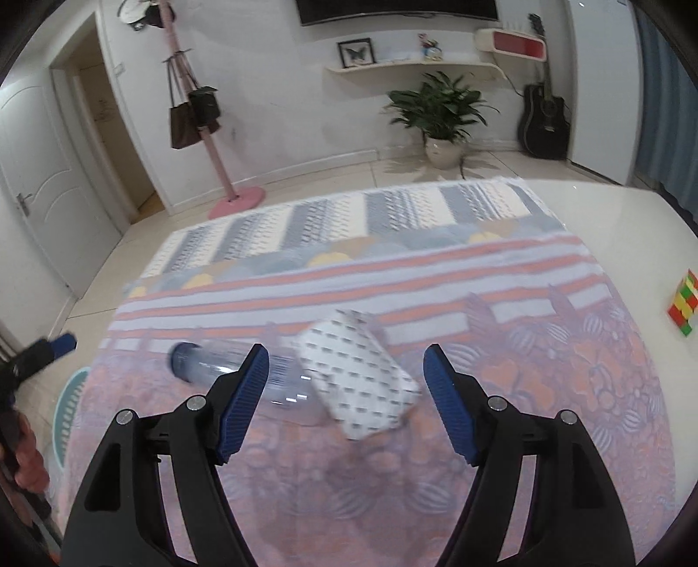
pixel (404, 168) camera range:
1376 millimeters.
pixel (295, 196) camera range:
1363 millimeters.
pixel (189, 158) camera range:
1416 millimeters.
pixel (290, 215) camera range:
428 millimeters.
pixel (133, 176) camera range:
2140 millimeters.
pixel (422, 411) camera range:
182 millimeters.
